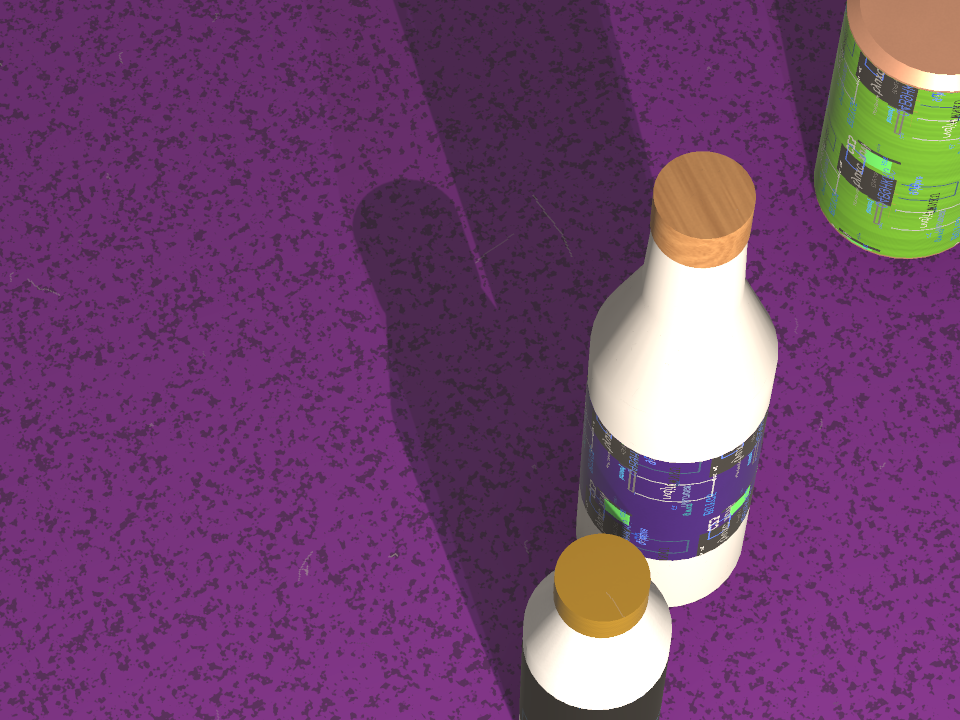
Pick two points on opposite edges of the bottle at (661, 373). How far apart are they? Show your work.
True size ≈ 5.8 cm
Edges: (589, 361), (770, 393)
Size in the image = √((770 − 589)² + (393 − 361)²) = 184 px
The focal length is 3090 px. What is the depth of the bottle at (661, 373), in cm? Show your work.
Depth = focal length × true size ÷ size in the image = 3090 × 5.8 ÷ 184 = 97.4 cm
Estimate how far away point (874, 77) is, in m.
1.066
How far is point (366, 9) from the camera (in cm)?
121.2
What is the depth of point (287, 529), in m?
1.106
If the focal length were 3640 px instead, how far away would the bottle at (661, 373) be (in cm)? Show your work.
Depth = focal length × true size ÷ size in the image = 3640 × 5.8 ÷ 184 = 114.7 cm
